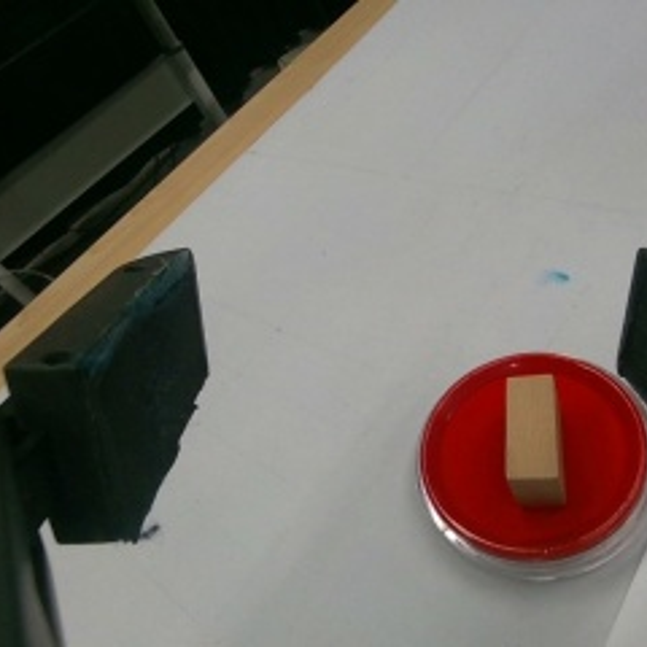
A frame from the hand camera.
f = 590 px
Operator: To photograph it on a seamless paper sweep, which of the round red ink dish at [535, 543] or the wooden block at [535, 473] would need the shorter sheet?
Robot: The wooden block.
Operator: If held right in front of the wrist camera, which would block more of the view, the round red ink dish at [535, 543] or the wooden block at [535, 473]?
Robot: The round red ink dish.
